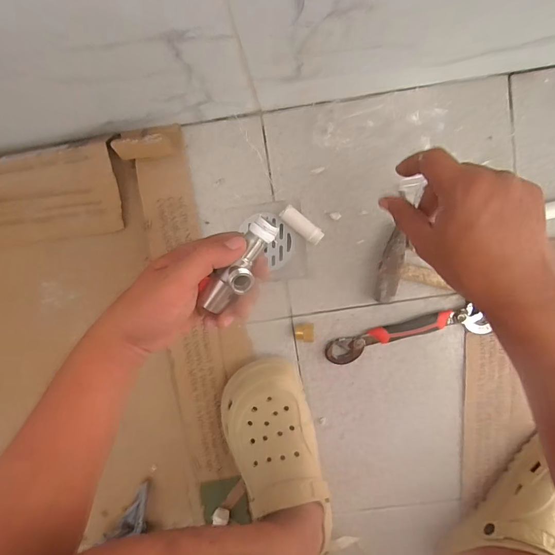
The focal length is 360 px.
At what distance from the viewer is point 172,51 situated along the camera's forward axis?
266 millimetres

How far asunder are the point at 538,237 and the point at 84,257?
491mm

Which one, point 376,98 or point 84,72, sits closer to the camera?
point 84,72

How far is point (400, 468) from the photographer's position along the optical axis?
0.508 meters

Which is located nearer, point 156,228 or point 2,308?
point 156,228

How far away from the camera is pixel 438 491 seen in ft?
1.657

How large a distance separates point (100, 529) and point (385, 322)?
506 mm

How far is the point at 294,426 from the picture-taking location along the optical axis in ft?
1.442

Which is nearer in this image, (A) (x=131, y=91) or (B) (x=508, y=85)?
(A) (x=131, y=91)

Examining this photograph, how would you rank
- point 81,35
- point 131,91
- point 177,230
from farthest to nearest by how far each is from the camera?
point 177,230 > point 131,91 > point 81,35

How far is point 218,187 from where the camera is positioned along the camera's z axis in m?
0.456

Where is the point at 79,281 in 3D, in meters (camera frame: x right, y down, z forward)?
(-0.268, 0.005, 0.482)

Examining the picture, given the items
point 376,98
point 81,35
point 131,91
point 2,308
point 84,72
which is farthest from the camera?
point 2,308

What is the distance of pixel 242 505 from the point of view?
512 mm

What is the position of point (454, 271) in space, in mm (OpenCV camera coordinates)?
(129, -5, 258)

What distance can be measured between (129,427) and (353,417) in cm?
33.3

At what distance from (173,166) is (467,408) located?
0.508 m

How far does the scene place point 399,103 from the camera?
0.410m

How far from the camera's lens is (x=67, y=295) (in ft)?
1.595

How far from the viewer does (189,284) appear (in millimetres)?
264

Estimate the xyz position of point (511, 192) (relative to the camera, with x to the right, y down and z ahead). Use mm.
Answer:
(159, -58, 241)

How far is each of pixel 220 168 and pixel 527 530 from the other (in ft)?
1.913

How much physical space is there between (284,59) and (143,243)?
28.1 centimetres
